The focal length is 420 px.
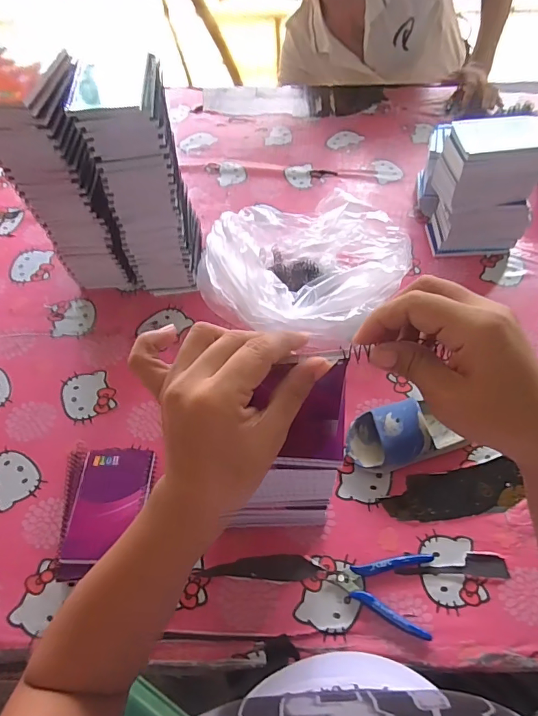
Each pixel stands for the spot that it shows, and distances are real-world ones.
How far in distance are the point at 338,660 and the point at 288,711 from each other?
0.150 m

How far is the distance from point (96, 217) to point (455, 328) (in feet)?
1.921

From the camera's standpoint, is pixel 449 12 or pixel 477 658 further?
pixel 449 12

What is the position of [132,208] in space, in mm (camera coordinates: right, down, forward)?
(-179, -193, 612)

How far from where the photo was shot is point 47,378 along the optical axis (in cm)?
65.3

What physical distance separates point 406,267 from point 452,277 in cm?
15.2

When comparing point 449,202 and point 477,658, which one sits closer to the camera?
point 477,658

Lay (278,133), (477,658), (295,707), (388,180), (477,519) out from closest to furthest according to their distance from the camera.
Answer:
(295,707)
(477,658)
(477,519)
(388,180)
(278,133)

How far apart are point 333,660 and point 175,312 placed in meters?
0.552

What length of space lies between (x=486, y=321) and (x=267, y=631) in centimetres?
40.1

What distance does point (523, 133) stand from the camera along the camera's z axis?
2.088ft

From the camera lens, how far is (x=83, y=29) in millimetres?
1627

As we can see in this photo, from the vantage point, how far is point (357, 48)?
44.62 inches

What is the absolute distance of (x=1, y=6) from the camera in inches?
70.54

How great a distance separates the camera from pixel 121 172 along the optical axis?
571 mm

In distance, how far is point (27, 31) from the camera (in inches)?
72.36

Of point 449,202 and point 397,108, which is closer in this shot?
point 449,202

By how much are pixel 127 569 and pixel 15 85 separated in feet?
1.899

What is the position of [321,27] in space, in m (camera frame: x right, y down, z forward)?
(0.137, -0.797, 1.145)

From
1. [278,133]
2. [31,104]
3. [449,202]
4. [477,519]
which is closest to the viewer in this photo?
[477,519]

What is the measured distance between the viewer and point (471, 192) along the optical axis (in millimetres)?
661

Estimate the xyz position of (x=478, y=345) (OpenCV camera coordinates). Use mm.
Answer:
(104, -5, 204)

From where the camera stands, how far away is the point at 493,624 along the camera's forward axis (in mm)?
410
